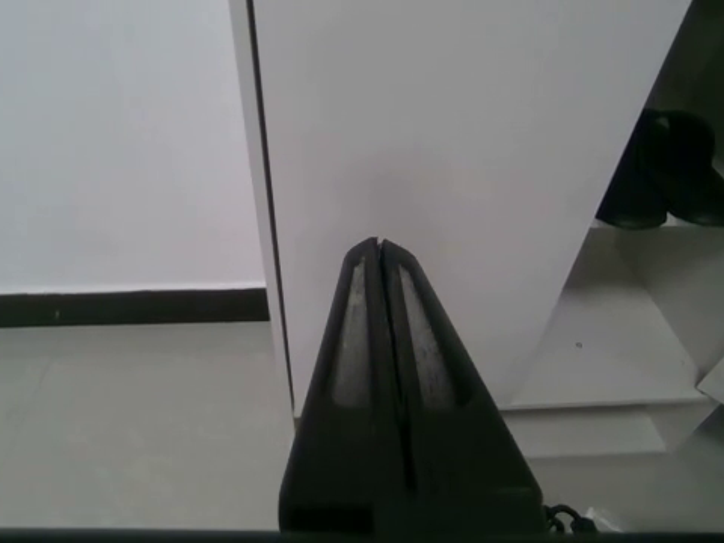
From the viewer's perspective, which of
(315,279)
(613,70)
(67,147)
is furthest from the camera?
(67,147)

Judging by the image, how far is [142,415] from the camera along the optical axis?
64.1cm

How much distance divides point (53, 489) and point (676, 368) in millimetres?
735

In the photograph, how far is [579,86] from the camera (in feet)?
0.93

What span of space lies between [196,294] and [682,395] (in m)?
0.62

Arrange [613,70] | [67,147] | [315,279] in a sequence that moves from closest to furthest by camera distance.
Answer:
[613,70]
[315,279]
[67,147]

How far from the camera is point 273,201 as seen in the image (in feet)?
1.01

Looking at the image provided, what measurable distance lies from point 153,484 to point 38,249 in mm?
350

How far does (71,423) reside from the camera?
630 millimetres

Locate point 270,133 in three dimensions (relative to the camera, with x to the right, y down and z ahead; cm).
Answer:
(-5.2, -7.8, 27.9)

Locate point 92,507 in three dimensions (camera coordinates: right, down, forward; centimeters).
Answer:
(-31.3, 27.5, 55.7)

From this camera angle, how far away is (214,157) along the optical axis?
580mm

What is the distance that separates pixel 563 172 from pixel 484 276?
94 millimetres

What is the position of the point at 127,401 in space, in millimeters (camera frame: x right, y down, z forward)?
(-318, 177, 654)

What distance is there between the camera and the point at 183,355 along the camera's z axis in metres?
0.71

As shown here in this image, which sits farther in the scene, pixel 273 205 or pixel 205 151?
pixel 205 151

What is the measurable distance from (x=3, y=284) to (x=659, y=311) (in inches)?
34.84

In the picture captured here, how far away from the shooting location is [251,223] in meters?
0.65

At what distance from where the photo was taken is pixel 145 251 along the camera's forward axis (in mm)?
666

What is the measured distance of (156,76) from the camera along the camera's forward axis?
1.686ft

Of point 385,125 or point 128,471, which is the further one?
point 128,471

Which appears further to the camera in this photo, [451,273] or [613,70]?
[451,273]

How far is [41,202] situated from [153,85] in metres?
0.23
